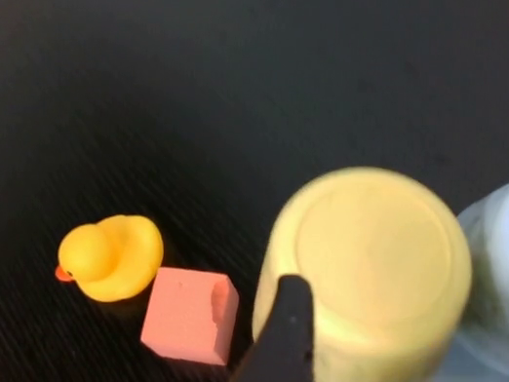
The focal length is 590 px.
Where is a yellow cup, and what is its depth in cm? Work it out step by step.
Pixel: (377, 246)
Opposite edges: (266, 252), (463, 306)
Apparent span = sqrt((463 - 266)^2 + (306 - 252)^2) = 204 px
Actual span: about 6.1 cm
Depth = focal length * actual span / apparent span = 590 * 6.1 / 204 = 17.6 cm
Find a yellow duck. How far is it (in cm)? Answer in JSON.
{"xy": [108, 275], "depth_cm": 30.1}
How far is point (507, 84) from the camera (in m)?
0.36
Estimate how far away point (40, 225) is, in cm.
33.9
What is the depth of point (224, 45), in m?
0.39
